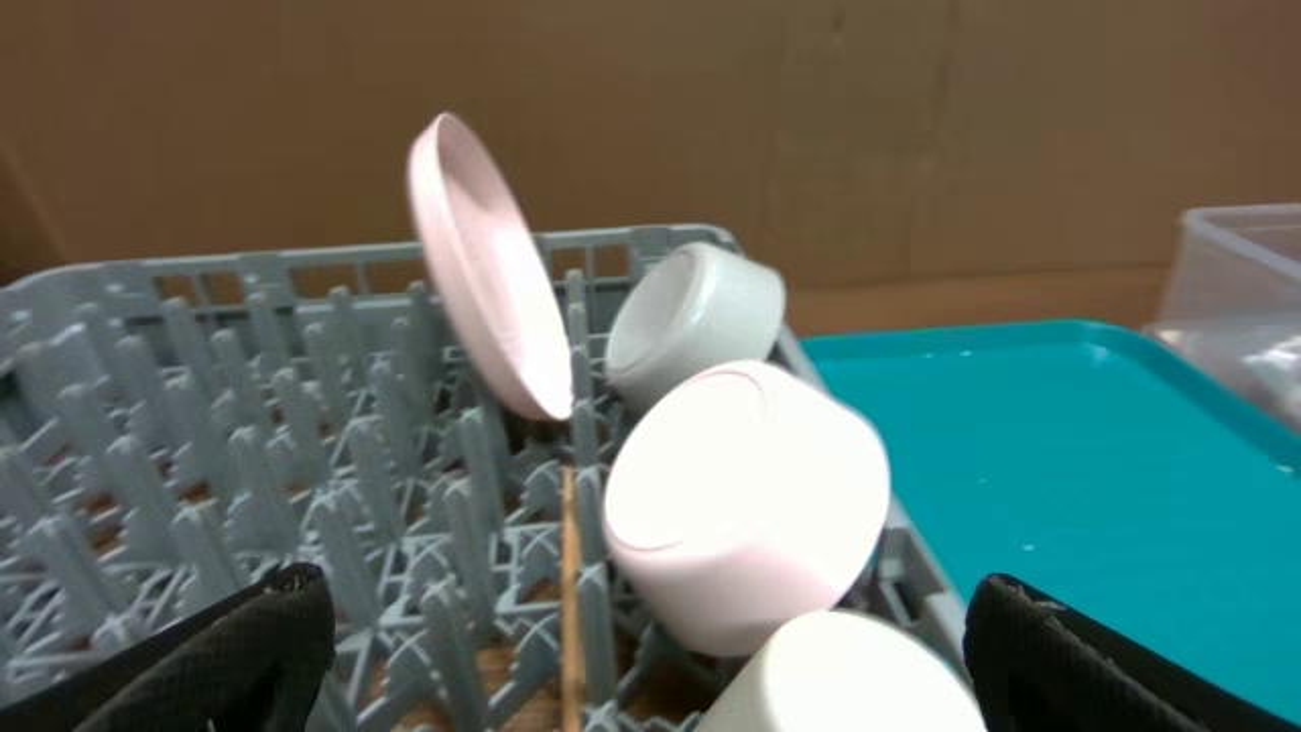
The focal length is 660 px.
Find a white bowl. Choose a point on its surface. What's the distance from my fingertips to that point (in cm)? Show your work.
Where the fingertips would meet: pixel (646, 601), depth ~ 9.5 cm
White bowl: pixel (747, 491), depth ~ 21.9 cm
Forward = object depth - fingertip depth = 21.9 - 9.5 = 12.4 cm
Right of the fingertips ~ 3.2 cm
Down from the fingertips ~ 0.7 cm
Straight-line distance = sqrt(forward**2 + right**2 + down**2) = sqrt(12.4**2 + 3.2**2 + 0.7**2) = 12.8 cm
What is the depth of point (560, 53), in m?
0.501
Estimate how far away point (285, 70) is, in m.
0.486
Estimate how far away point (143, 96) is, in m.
0.486
